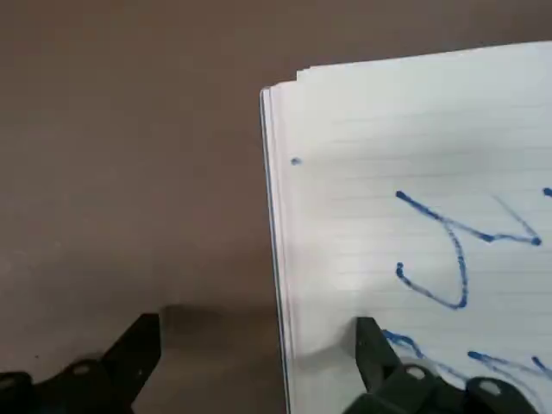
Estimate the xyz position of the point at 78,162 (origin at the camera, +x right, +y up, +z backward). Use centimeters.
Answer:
(-9.0, 2.2, -15.1)

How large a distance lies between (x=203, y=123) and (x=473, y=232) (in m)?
0.12

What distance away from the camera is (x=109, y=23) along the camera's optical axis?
0.483 feet

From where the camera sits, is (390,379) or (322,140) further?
(322,140)

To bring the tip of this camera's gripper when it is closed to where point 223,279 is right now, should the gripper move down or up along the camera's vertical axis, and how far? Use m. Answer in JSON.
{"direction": "up", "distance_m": 0.021}

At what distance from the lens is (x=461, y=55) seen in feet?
0.43

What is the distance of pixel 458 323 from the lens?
0.14 meters

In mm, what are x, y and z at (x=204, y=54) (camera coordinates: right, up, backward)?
(-32, 68, -145)

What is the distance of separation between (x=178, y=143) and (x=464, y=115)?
11.9 centimetres

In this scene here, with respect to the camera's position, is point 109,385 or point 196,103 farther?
point 196,103

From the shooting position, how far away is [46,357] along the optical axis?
0.16 metres

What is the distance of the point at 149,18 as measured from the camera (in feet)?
0.48

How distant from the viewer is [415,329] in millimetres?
138

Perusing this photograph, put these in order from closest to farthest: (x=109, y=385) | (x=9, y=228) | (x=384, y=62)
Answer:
(x=109, y=385) → (x=384, y=62) → (x=9, y=228)

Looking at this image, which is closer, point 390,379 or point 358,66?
point 390,379

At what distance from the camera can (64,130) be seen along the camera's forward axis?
0.495 feet

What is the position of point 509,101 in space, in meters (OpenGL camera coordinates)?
(0.091, 0.043, -0.130)

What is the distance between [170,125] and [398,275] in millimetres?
117

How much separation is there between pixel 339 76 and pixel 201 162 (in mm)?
69

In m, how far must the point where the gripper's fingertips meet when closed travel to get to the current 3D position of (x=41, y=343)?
0.10

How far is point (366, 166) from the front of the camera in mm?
136

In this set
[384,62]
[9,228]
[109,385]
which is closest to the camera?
[109,385]

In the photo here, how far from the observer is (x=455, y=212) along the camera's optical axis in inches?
5.27

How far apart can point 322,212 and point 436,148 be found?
0.05 metres

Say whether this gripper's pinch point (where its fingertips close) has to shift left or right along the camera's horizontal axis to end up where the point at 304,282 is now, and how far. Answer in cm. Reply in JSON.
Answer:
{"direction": "right", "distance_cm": 2.0}

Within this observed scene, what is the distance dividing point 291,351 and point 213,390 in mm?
42

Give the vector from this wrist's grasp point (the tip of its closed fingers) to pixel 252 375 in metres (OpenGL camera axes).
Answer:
(-0.003, -0.023, 0.006)
